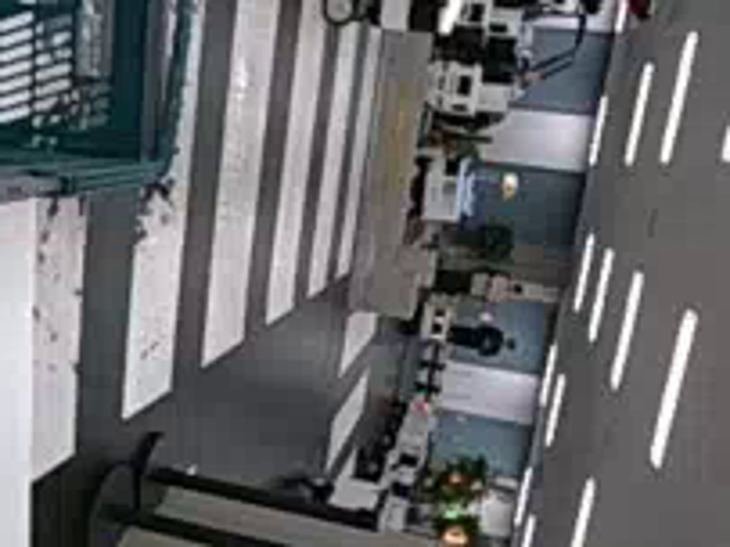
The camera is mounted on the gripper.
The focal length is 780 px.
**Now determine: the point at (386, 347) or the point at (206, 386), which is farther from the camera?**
point at (386, 347)

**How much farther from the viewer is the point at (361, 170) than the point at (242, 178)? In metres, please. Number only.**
2.89

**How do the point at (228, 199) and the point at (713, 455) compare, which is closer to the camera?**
point at (228, 199)

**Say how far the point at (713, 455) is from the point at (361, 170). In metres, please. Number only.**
3.21

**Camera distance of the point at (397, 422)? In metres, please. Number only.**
12.34

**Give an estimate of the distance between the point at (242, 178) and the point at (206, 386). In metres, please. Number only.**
0.94

